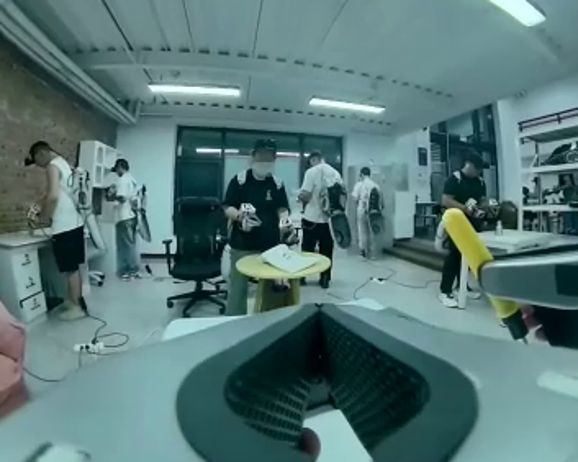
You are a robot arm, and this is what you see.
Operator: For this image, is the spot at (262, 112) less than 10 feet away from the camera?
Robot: no
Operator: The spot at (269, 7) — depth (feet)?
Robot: around 5.7 feet
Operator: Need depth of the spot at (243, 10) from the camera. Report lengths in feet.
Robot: around 5.9 feet
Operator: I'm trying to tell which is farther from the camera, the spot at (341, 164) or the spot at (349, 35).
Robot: the spot at (341, 164)
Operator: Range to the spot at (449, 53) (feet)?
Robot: around 6.8 feet
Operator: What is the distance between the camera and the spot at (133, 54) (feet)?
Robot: around 7.6 feet
